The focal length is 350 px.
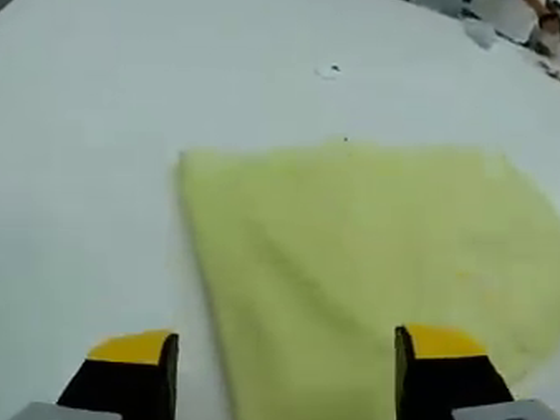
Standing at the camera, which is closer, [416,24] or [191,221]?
[191,221]

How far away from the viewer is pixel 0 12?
0.353 m

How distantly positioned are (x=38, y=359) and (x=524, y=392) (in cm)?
28.0

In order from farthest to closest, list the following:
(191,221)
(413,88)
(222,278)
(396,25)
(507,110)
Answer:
(396,25), (507,110), (413,88), (191,221), (222,278)

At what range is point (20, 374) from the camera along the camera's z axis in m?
0.120

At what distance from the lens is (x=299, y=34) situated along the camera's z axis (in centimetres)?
45.6

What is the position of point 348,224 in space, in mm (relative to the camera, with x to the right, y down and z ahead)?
(44, 10, 223)

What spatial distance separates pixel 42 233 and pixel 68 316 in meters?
0.056

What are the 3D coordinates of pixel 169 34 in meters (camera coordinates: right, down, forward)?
(-0.134, -0.209, 0.371)

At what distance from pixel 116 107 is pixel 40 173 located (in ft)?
0.301

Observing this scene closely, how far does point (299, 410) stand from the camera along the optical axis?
144mm

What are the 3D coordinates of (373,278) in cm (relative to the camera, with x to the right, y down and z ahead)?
(5.5, 4.1, 20.0)

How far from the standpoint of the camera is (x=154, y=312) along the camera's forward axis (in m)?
0.163

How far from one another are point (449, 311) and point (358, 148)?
15.4 centimetres

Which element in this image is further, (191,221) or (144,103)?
(144,103)

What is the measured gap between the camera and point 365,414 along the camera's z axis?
0.149 metres

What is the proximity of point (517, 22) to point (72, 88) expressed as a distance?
1663 mm

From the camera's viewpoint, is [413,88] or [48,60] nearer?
[48,60]

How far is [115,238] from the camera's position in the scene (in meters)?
0.185

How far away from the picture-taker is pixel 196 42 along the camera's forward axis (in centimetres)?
36.8

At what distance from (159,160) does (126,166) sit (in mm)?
24

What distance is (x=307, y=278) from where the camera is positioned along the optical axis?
7.52 inches

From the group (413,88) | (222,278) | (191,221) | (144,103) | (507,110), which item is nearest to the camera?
(222,278)
